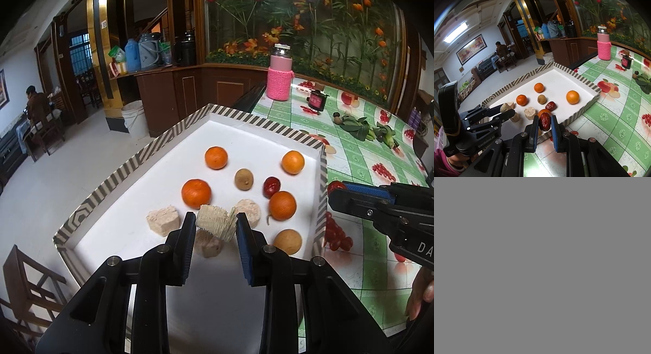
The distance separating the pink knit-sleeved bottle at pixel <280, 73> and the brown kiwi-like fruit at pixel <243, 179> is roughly 40.5 centimetres.
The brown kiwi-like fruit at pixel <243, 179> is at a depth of 19.3 centimetres.
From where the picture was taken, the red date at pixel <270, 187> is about 18.9 centimetres away.
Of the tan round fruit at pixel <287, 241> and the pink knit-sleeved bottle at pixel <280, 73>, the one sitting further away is the pink knit-sleeved bottle.
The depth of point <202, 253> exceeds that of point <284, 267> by 7.9 centimetres.
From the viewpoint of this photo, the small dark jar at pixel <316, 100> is 41.6 centimetres away.
